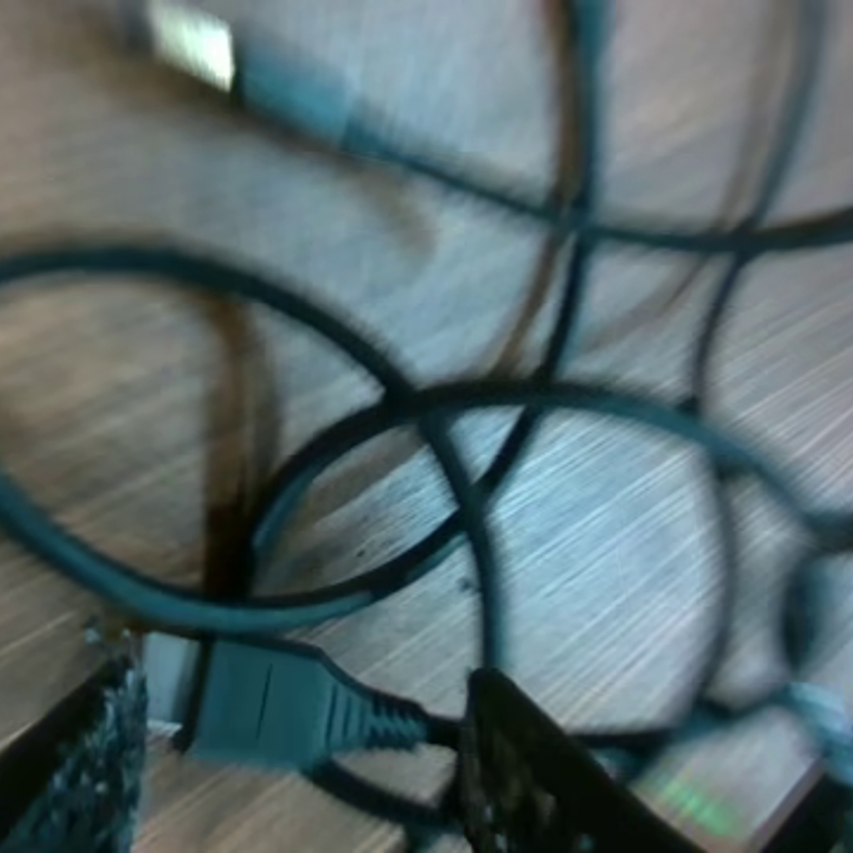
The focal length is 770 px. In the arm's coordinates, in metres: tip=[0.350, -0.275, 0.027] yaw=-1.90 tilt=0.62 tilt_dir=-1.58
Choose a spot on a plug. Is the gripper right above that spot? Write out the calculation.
Plug: pixel (261, 700)
Spot straight below the gripper: (177, 581)
Error right in the image ≈ 0.012 m
Error up in the image ≈ -0.022 m
Image right, in the arm's axes = (cos(yaw), sin(yaw)) = (cos(-1.90), sin(-1.90)) = (-0.323, -0.946)
Image up, in the arm's axes = (-sin(yaw), cos(yaw)) = (0.946, -0.323)
Move = error right × image right + error up × image up = 0.012 × (-0.323, -0.946) + (-0.022) × (0.946, -0.323) = (-0.025, -0.004) m
Goal = tip + move = (0.350, -0.275) + (-0.025, -0.004) = (0.325, -0.279) m
Distance to move = √((-0.025)² + (-0.004)²) = 0.025 m
Lined up (within 0.02 m)? 0.025 ≥ 0.02, so no
